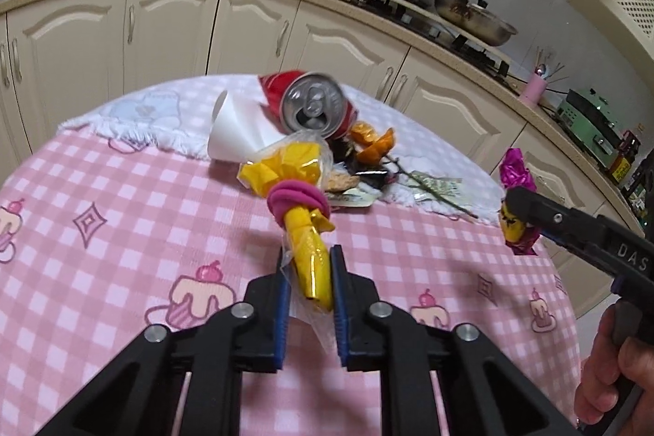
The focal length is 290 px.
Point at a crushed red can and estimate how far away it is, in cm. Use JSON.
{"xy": [306, 100], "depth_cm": 21.0}
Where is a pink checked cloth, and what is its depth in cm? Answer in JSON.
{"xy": [111, 238], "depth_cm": 14.1}
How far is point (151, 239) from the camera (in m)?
0.151
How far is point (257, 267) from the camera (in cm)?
16.3
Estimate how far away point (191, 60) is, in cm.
108.6
